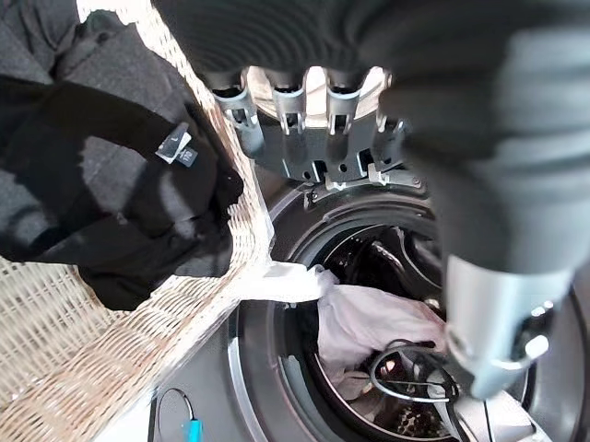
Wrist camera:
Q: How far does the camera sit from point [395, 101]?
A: 2.4 inches
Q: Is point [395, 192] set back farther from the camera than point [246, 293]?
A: yes
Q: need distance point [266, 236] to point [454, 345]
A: 10.4 inches
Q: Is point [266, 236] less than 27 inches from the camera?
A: yes
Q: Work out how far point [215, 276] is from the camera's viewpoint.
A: 12.2 inches
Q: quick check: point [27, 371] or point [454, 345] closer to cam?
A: point [454, 345]
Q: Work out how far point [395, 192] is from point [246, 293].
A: 8.9 inches
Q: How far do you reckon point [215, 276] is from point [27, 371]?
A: 6.3 inches
